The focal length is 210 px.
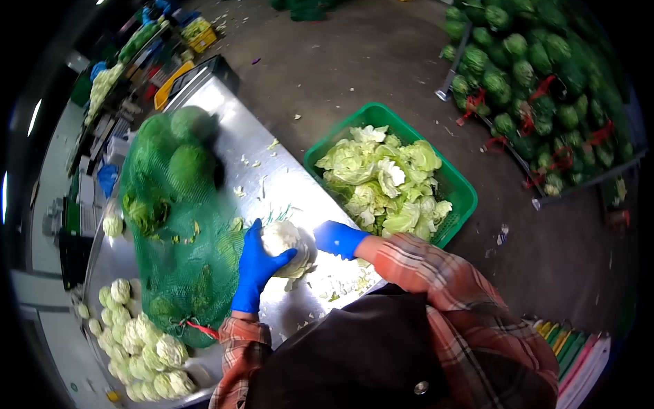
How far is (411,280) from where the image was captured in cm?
29.4

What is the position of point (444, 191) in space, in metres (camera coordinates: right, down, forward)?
(0.510, -0.058, 0.831)

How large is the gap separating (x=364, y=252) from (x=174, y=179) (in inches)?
18.86

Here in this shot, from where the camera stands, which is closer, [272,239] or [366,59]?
[272,239]

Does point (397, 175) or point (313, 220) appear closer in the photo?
point (313, 220)

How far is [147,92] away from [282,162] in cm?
307.9

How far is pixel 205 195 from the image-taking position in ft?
1.632

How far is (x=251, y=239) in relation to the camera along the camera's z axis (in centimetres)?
40.6

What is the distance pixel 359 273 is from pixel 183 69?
2417 mm

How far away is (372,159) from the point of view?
0.746 meters

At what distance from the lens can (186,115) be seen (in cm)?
50.9

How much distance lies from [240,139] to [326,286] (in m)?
0.499

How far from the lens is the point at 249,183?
1.870 feet

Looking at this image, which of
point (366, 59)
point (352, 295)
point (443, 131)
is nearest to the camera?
point (352, 295)

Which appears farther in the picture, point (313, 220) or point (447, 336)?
point (313, 220)

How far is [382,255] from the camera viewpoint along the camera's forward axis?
32.6cm

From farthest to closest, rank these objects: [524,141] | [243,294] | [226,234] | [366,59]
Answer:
[366,59], [524,141], [226,234], [243,294]

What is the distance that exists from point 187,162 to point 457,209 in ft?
3.273

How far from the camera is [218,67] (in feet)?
4.266

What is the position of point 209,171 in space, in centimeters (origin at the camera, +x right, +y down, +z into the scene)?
(-33.4, -9.5, 53.7)

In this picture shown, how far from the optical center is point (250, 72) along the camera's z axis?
162.0cm

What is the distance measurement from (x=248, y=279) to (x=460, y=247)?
48.22 inches

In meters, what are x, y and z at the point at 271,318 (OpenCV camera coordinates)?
(-0.146, 0.294, 0.485)
